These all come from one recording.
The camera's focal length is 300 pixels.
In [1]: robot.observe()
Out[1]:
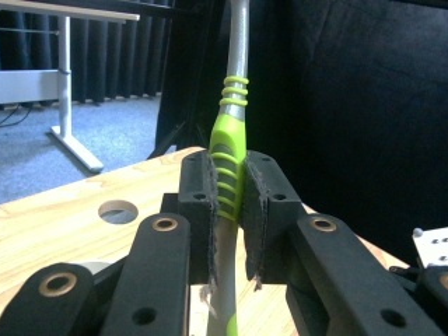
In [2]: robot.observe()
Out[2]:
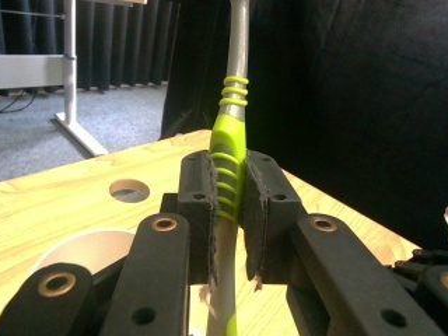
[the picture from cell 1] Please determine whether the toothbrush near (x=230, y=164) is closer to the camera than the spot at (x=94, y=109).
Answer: Yes
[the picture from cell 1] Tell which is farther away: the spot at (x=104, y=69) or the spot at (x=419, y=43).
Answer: The spot at (x=104, y=69)
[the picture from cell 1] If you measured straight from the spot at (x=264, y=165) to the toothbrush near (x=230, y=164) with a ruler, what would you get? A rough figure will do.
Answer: 0.01 m
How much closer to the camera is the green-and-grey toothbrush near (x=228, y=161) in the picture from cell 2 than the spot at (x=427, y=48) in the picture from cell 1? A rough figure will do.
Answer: 0.94 m
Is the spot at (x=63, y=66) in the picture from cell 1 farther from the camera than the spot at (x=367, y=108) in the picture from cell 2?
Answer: Yes
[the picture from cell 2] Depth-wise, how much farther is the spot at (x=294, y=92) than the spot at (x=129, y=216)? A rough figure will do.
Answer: 1.01 m
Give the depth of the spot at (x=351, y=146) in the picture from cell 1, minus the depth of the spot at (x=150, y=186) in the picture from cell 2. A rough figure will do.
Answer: 0.85 m
